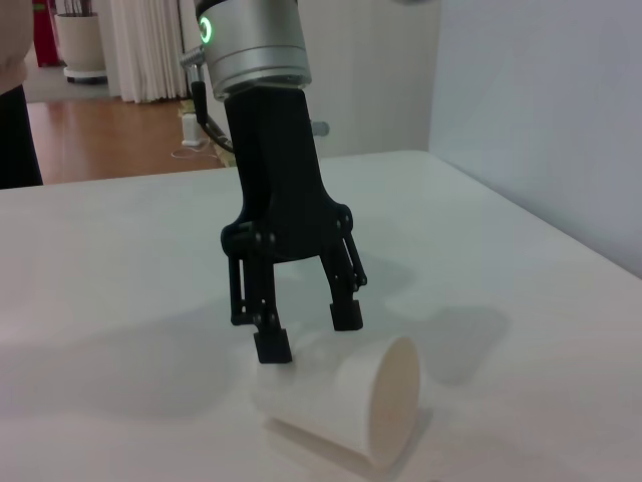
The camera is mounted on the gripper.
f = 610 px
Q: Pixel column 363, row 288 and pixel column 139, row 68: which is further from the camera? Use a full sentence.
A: Comparing pixel column 363, row 288 with pixel column 139, row 68, the object at greater depth is pixel column 139, row 68.
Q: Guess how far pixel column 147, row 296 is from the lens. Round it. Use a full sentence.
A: Along the camera's viewing axis, pixel column 147, row 296 is 18 inches out.
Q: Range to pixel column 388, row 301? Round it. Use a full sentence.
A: In camera coordinates, pixel column 388, row 301 has a depth of 18 inches.
